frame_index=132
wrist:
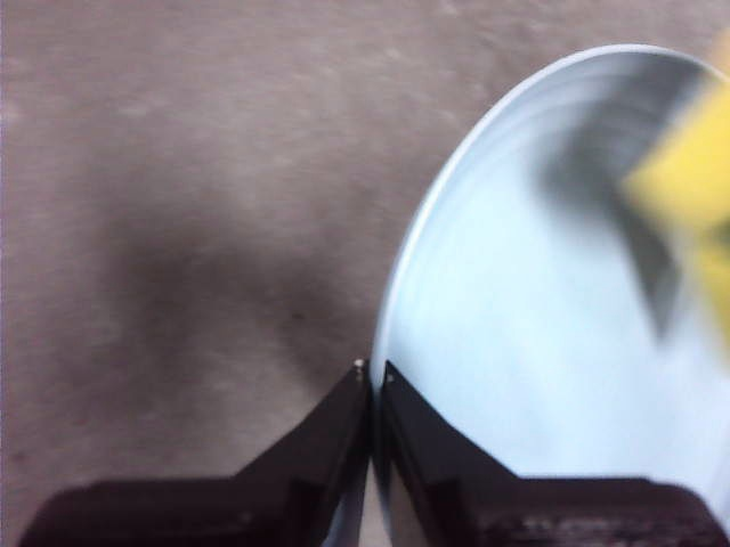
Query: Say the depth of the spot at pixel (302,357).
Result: 290 mm
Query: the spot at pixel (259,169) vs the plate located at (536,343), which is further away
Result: the spot at pixel (259,169)
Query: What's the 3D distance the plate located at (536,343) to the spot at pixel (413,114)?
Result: 254 mm
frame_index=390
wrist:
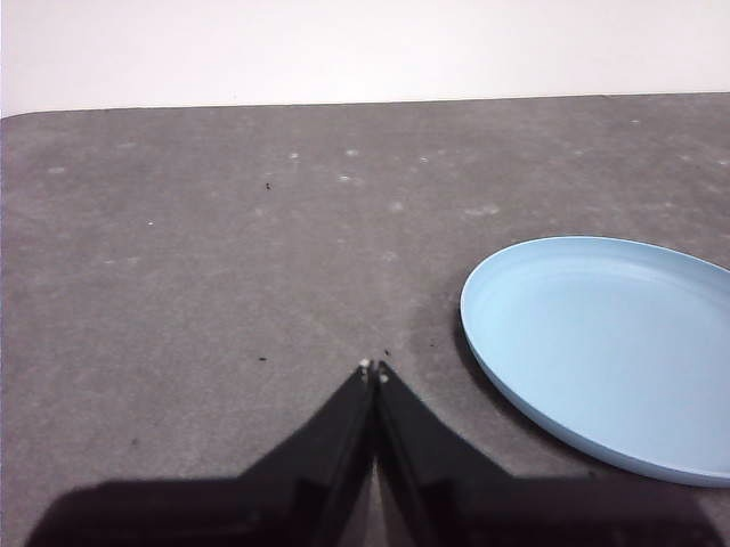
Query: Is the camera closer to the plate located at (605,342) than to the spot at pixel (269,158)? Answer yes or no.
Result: yes
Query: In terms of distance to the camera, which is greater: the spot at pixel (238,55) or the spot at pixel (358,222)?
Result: the spot at pixel (238,55)
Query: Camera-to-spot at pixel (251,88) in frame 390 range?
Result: 729 mm
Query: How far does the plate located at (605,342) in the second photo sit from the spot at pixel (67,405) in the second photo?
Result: 304 mm
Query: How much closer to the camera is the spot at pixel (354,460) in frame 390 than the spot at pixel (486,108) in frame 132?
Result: 307 mm
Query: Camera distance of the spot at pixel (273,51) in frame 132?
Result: 377 mm
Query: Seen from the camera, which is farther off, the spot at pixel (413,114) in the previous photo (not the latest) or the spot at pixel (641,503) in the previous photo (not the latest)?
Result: the spot at pixel (413,114) in the previous photo (not the latest)
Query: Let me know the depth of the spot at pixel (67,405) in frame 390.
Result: 271 mm
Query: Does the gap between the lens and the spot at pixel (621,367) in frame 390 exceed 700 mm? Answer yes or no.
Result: no
